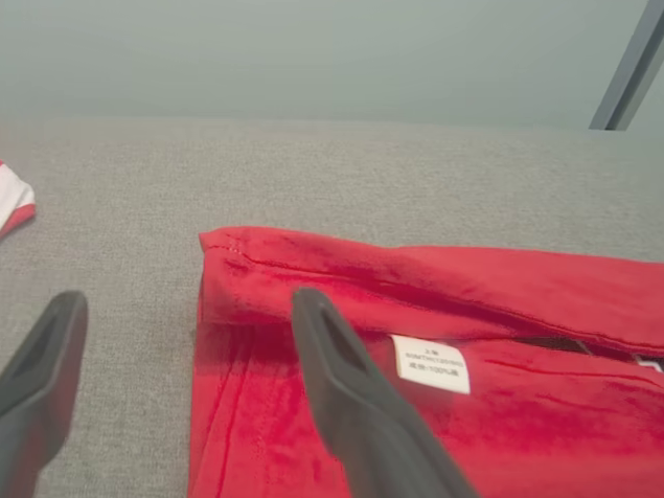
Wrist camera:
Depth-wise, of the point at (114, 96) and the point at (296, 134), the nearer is the point at (296, 134).
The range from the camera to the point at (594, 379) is 0.237 metres.
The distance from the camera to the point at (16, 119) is 0.408 metres.
